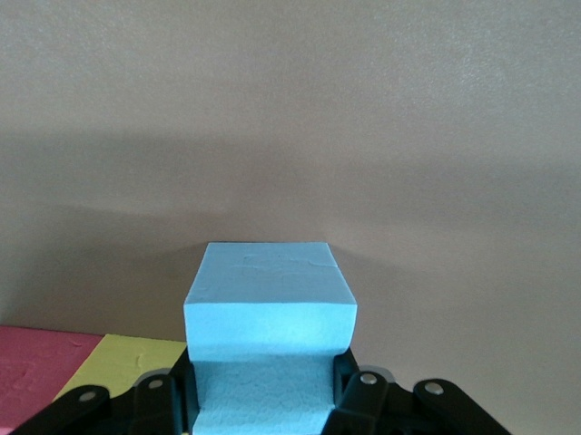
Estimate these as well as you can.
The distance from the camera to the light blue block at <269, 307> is 11.8 centimeters.
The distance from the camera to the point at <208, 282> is 13.0 centimeters.
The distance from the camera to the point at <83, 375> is 16.3 centimeters.
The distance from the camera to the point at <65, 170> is 16.4 centimeters.
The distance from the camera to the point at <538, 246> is 17.8 centimeters.
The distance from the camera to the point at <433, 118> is 15.8 centimeters.
